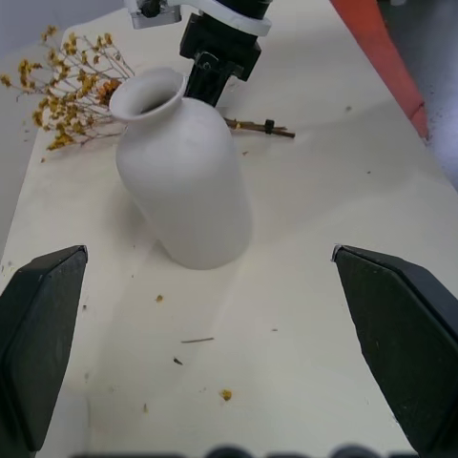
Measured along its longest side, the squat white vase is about 147 millimeters.
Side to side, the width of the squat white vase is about 74 millimeters.
